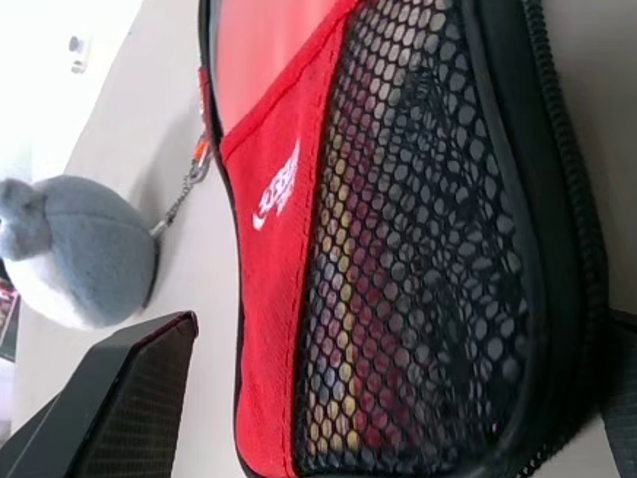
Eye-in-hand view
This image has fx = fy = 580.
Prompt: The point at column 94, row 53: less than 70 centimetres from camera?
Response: yep

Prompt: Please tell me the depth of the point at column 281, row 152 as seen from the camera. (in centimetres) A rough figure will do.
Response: 17 centimetres

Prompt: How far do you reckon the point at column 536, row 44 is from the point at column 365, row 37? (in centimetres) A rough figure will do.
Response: 5 centimetres

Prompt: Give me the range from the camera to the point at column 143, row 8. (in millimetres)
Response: 422 millimetres

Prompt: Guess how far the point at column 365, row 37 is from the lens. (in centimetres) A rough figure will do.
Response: 13 centimetres

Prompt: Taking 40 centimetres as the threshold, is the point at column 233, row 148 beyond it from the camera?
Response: nope

